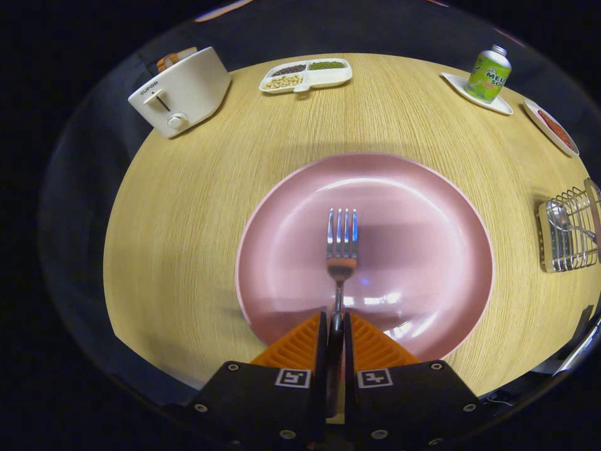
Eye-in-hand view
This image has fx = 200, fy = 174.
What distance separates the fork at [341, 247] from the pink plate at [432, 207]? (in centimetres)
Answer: 9.3 cm
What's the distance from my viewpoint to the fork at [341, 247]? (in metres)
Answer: 0.163 m
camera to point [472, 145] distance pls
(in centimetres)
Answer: 17.6 cm
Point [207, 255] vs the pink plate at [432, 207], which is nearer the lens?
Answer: the pink plate at [432, 207]
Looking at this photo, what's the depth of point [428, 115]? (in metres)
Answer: 0.204 m
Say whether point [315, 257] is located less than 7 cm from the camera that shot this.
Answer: no
